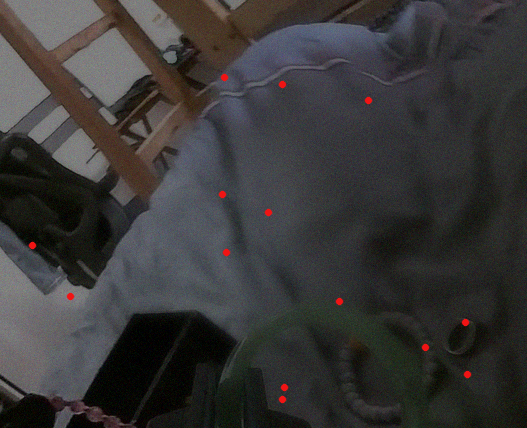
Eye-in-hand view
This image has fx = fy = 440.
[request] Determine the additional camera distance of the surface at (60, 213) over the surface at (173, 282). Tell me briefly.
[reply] About 1071 mm.
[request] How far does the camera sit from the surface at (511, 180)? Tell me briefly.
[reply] It's about 205 mm away.
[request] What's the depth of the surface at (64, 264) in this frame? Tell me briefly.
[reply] It's 1533 mm away.
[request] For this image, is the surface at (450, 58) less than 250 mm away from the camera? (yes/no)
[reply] no
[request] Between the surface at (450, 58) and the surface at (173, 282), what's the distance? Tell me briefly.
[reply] 367 mm
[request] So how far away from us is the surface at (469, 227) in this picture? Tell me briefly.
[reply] That's 245 mm.
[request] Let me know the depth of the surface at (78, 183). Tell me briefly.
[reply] Roughly 1474 mm.
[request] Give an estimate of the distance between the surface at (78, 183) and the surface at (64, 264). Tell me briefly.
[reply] The distance is about 318 mm.
